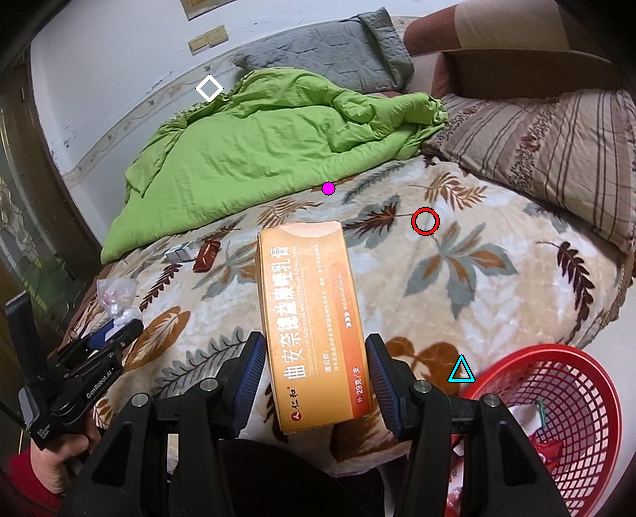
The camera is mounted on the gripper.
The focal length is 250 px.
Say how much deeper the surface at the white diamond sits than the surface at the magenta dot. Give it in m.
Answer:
The surface at the white diamond is farther from the camera than the surface at the magenta dot by 0.166 m.
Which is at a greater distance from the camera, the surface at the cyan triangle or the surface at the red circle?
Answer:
Out of the surface at the cyan triangle and the surface at the red circle, the one further from the camera is the surface at the red circle.
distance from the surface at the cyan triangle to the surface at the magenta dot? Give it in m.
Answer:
The vector from the surface at the cyan triangle to the surface at the magenta dot has a length of 0.496 m.
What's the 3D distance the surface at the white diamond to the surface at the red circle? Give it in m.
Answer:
The Euclidean distance from the surface at the white diamond to the surface at the red circle measures 1.006 m.
